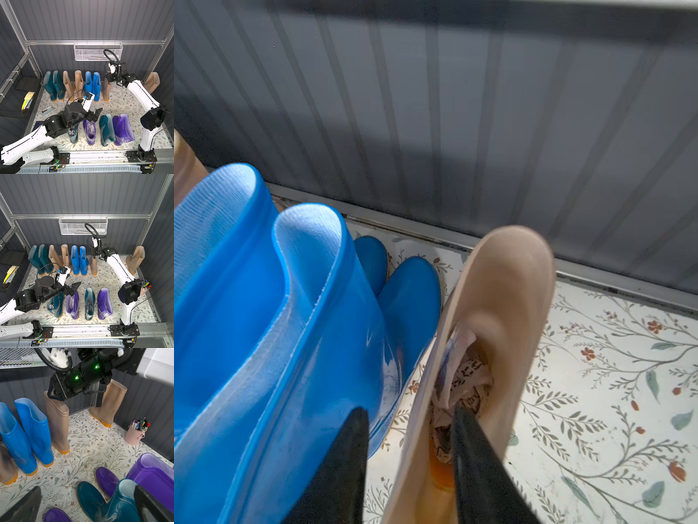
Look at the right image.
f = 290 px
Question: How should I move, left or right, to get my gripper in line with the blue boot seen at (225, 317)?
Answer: Left.

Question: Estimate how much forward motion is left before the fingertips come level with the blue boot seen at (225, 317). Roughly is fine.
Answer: Around 0.08 m.

